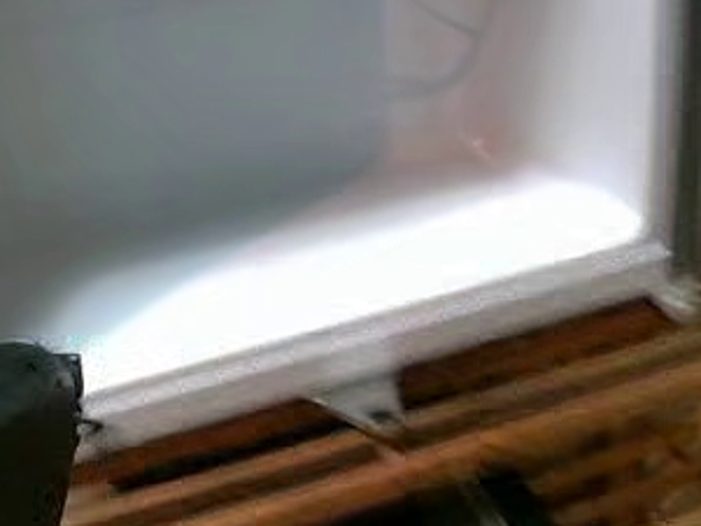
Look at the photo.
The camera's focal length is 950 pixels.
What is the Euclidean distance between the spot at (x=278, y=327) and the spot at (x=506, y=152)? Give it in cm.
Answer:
Close to 22.3 cm.
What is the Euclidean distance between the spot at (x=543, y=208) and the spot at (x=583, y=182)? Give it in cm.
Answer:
Close to 3.1 cm.
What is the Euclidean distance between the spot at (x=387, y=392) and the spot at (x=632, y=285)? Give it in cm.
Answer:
Close to 14.7 cm.
